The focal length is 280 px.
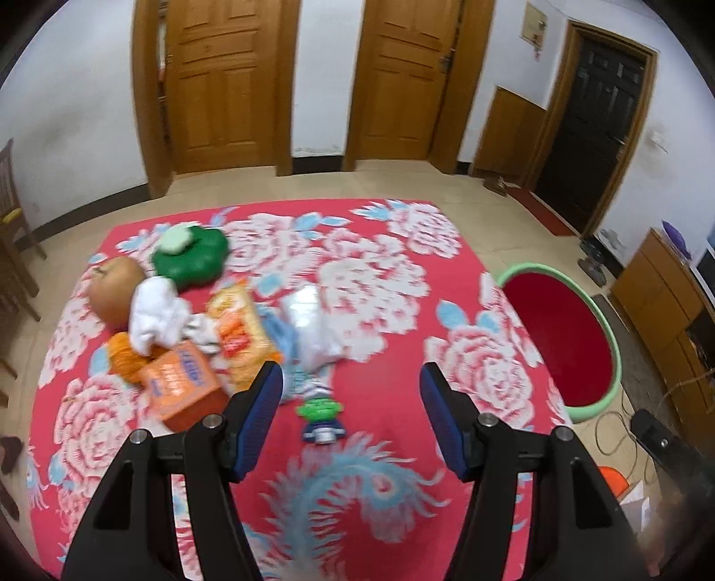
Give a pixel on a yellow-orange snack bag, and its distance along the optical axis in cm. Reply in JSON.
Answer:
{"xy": [237, 330], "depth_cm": 19.4}

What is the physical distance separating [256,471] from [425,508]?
11.8 cm

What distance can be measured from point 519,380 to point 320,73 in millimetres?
1742

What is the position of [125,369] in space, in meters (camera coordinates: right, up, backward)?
(-0.181, -0.058, -0.155)

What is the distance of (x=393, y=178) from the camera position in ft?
5.957

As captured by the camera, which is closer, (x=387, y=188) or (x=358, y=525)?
(x=358, y=525)

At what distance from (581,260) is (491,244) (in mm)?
842

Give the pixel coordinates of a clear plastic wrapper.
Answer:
(313, 330)

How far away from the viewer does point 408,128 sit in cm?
192.8

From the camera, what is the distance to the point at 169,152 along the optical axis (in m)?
1.473

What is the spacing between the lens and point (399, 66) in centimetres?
146.2

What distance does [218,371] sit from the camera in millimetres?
197

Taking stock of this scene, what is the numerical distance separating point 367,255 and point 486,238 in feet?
4.543

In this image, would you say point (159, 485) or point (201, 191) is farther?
point (201, 191)

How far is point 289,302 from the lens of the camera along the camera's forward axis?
22.4 centimetres

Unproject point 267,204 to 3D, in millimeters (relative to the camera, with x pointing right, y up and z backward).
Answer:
(-127, 132, -370)

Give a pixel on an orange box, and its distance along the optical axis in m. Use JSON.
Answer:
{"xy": [183, 384], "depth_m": 0.141}

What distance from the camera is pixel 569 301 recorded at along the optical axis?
1.169 ft

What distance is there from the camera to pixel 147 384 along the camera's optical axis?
5.23 inches

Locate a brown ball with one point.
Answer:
(114, 290)

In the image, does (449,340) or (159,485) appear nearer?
(159,485)

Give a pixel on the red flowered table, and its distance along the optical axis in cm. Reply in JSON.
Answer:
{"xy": [380, 429], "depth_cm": 18.3}
